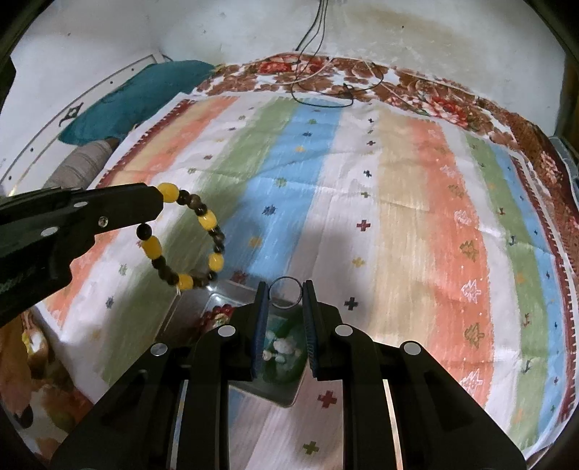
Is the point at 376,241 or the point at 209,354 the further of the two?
the point at 376,241

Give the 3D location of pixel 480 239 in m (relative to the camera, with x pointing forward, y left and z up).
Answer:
(0.275, -0.325, -0.005)

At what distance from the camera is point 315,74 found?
2.193 feet

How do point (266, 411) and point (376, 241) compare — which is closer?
point (266, 411)

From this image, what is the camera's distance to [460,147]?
427mm

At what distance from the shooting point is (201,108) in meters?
0.608

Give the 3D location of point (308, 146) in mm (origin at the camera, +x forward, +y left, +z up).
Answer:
(428, -41, 182)

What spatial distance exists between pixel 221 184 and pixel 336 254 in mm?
237

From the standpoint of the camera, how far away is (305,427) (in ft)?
0.531

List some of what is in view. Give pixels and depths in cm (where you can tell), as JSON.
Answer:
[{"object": "metal tray", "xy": [217, 289], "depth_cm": 24.6}, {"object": "thin metal ring", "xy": [286, 292]}]

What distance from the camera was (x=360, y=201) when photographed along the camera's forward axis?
0.329 m

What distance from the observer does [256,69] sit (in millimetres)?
726

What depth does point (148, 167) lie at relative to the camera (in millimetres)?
441

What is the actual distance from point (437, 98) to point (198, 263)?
86.3 cm

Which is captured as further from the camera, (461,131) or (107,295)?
(461,131)

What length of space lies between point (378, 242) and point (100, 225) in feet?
0.972

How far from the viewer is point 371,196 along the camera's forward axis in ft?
1.098

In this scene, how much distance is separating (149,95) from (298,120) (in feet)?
1.957
